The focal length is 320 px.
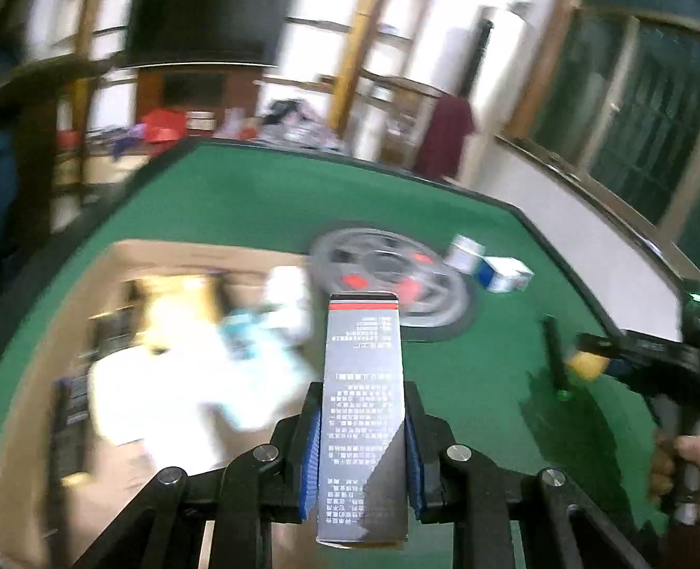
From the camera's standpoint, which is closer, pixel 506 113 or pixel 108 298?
pixel 108 298

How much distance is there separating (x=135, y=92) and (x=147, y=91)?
11.0 cm

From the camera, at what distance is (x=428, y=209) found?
0.59 metres

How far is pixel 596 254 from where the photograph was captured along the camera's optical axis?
108.7cm

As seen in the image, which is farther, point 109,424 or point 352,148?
point 352,148

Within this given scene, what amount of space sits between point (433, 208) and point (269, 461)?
1.943 ft

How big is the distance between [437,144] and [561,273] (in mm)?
832

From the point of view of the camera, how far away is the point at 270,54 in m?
1.61

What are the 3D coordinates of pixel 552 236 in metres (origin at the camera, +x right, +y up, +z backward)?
(0.998, 0.259, -1.362)

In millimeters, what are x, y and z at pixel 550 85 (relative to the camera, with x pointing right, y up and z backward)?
(1236, 1299, -1458)

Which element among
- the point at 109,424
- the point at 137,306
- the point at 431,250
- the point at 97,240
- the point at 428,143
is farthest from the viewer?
the point at 428,143

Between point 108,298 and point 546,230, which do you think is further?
point 546,230

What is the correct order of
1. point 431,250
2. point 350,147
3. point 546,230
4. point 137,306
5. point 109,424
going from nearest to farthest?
point 109,424 → point 137,306 → point 431,250 → point 546,230 → point 350,147

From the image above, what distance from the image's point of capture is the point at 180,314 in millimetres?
221

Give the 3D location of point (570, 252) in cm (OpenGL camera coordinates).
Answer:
(101.7, 17.0, -124.1)

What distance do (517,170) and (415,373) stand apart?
5.999ft

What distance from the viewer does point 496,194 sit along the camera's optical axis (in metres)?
1.82

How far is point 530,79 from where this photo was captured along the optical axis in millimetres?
1493

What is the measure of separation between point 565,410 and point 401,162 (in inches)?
47.82

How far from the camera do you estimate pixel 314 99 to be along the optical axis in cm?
190.9

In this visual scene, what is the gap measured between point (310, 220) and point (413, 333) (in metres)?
0.22

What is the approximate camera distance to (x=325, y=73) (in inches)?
70.89

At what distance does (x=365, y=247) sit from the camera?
1.363 ft
